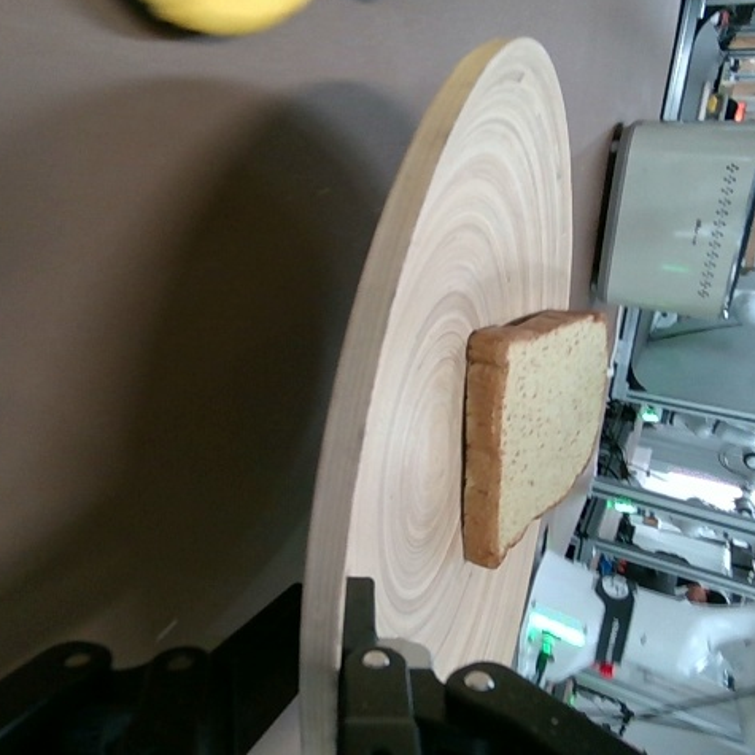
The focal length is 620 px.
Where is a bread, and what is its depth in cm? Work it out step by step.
Pixel: (539, 369)
Edges: (531, 520), (539, 313)
Span in pixels = √((539 − 531)² + (520 − 313)²) = 207 px
Actual span ≈ 9.8 cm
Distance = focal length × actual span ÷ span in pixels = 620 × 9.8 ÷ 207 = 29.4 cm
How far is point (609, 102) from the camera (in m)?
0.767
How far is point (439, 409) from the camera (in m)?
0.223
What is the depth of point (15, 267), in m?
0.136
